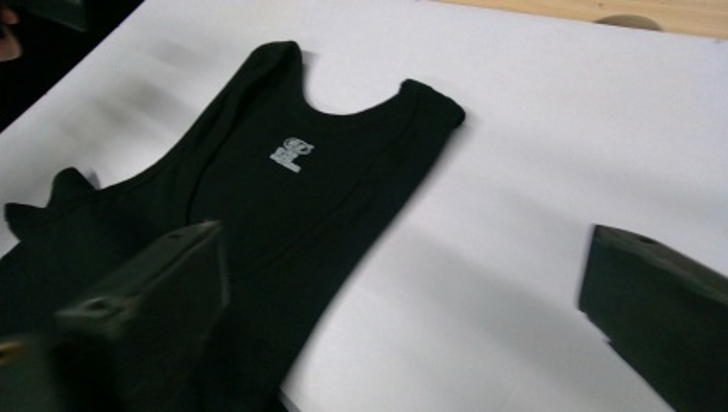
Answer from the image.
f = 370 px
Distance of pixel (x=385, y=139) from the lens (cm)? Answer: ~24 centimetres.
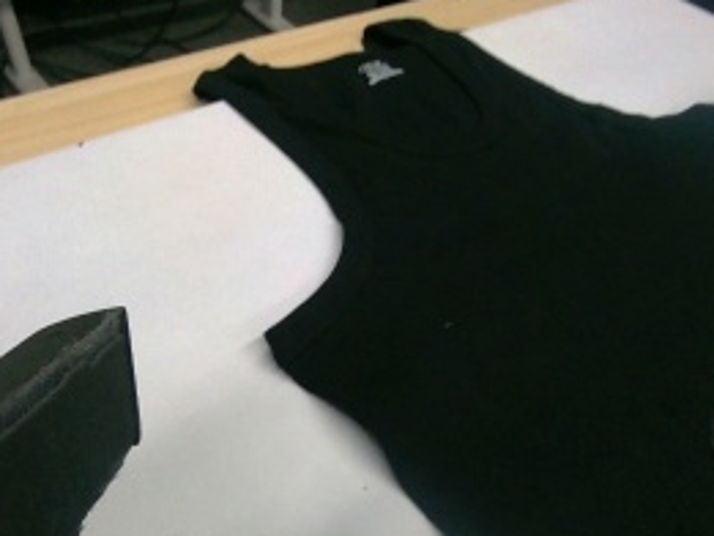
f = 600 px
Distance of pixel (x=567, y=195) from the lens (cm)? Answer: ~36 centimetres.
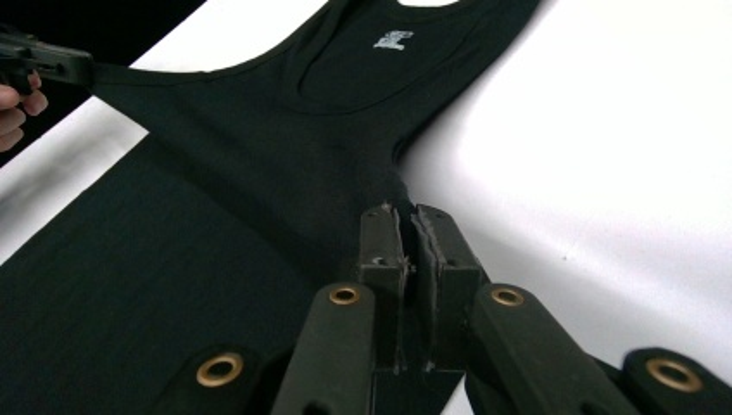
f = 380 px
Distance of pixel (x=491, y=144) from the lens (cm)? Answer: ~21 centimetres.
